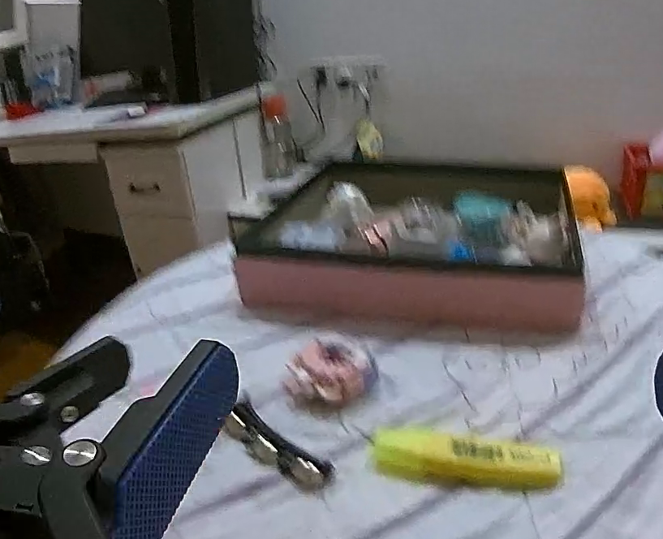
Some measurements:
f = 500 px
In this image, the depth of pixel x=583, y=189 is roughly 1093 mm.
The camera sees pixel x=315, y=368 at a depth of 316 mm.
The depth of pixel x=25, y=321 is 1798 mm.
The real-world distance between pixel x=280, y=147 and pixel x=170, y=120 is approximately 447 mm.
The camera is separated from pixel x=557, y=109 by 1288 mm.
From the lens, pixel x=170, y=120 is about 1174 mm away.
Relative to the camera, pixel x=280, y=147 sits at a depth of 1546 mm.
